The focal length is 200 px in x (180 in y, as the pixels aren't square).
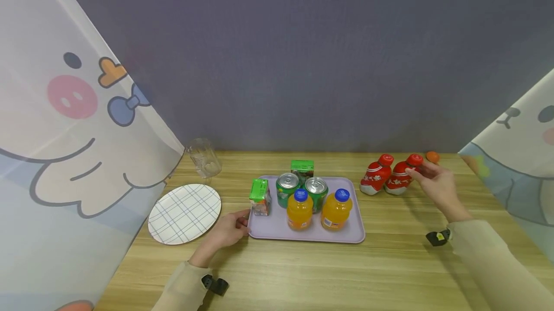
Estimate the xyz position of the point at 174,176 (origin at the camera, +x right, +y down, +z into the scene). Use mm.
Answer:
(-355, 79, 664)

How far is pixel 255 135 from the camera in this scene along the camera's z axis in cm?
65.4

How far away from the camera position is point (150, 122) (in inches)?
21.99

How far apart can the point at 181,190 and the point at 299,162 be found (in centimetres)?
38.4

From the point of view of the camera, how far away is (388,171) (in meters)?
0.50

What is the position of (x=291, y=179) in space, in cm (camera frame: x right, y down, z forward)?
(3.2, 6.8, 49.9)

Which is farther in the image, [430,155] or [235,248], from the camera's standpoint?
[430,155]

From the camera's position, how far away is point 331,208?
44.5 cm

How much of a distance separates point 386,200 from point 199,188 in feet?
1.86

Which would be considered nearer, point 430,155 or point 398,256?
point 398,256

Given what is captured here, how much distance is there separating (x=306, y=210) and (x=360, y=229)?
0.561ft

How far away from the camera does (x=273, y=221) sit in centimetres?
53.3

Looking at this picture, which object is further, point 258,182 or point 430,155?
point 430,155

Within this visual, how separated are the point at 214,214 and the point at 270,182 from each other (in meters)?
0.19

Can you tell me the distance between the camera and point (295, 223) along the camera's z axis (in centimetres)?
47.7

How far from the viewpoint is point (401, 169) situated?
1.652ft

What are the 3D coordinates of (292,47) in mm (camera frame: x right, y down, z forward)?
(28, -252, 410)

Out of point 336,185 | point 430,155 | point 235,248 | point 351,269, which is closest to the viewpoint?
point 351,269

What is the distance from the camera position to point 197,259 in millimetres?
387

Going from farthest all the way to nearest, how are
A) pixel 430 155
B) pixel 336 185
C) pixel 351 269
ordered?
pixel 430 155 > pixel 336 185 > pixel 351 269

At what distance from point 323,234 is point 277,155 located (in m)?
0.33

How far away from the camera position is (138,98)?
1.704ft

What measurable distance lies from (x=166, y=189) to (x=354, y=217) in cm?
57.3
